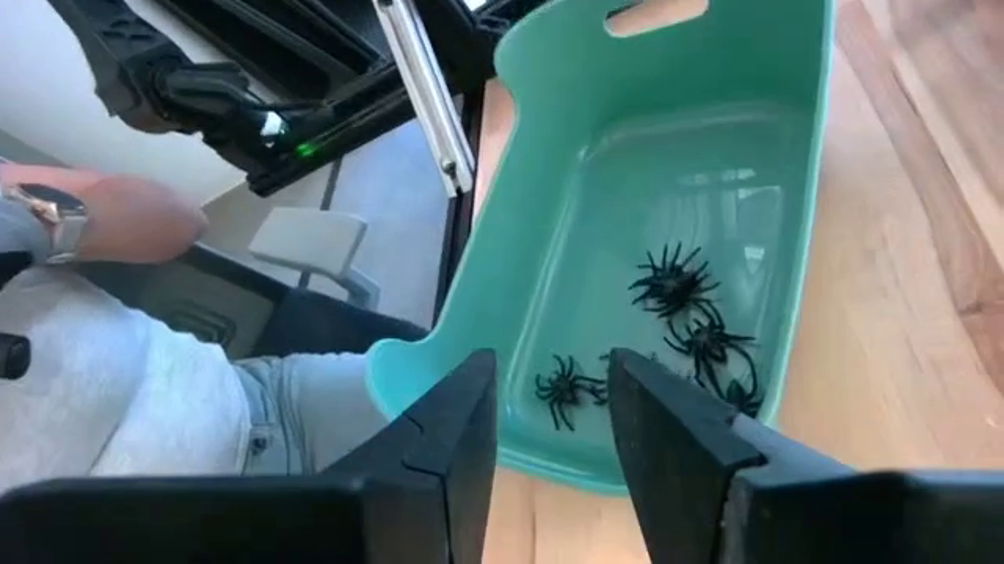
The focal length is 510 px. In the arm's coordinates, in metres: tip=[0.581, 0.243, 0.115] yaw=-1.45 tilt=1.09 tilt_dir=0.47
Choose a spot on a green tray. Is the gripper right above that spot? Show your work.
Green tray: pixel (552, 253)
Going straight down, the gripper lands at: (712, 483)
Offset right in the image ≈ -0.052 m
Offset up in the image ≈ 0.121 m
Image right, in the arm's axes = (cos(yaw), sin(yaw)) = (cos(-1.45), sin(-1.45)) = (0.121, -0.993)
Image up, in the arm's axes = (-sin(yaw), cos(yaw)) = (0.993, 0.121)
Move = offset right * image right + offset up * image up = -0.052 * (0.121, -0.993) + 0.121 * (0.993, 0.121) = (0.114, 0.066) m
New position = tip + move = (0.581, 0.243) + (0.114, 0.066) = (0.695, 0.309) m
Distance to move = sqrt(0.114^2 + 0.066^2) = 0.132 m
Lined up (within 0.02 m)? 0.132 >= 0.02, so no
